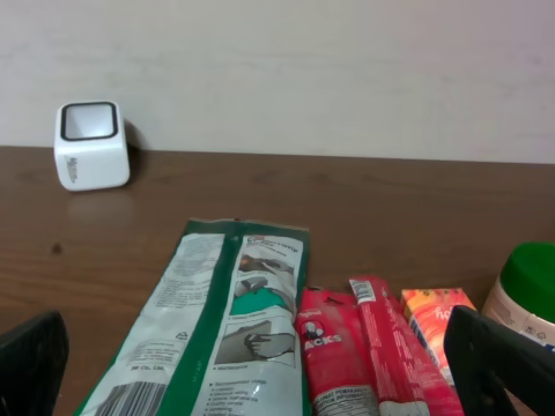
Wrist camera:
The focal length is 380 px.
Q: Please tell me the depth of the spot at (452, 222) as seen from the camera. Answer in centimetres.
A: 48 cm
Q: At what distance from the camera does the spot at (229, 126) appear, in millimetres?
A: 596 mm
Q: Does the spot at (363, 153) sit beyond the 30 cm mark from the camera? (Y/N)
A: Y
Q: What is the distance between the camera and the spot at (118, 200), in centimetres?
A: 47 cm
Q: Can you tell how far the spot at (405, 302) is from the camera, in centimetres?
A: 32 cm
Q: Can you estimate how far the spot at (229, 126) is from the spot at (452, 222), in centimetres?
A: 35 cm
